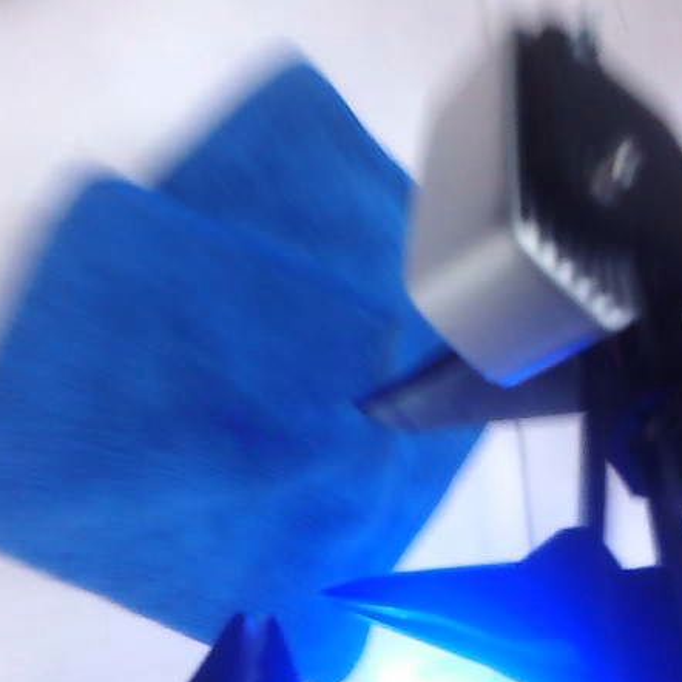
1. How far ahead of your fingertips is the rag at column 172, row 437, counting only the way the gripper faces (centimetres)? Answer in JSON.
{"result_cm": 11.3}
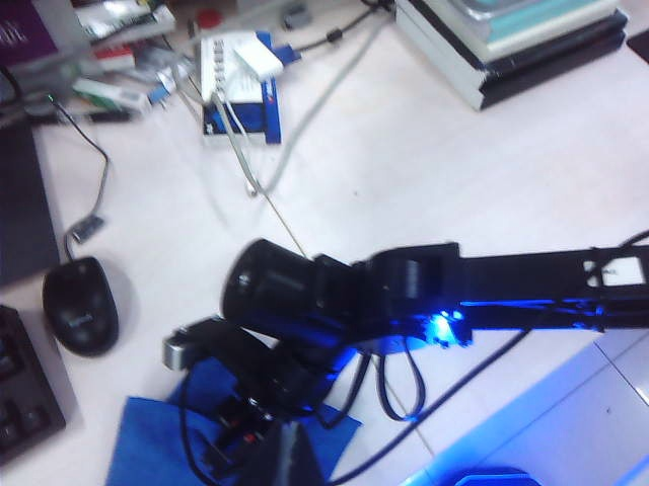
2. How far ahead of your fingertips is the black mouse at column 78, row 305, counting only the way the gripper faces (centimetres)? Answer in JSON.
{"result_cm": 30.1}
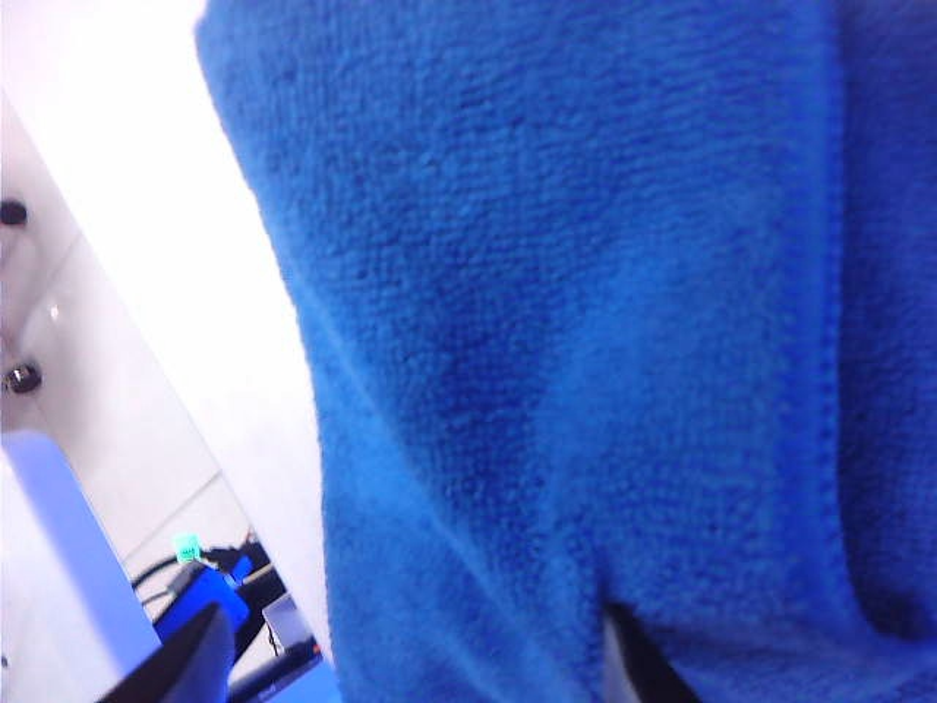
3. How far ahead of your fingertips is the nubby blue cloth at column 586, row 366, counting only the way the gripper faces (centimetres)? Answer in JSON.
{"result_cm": 3.8}
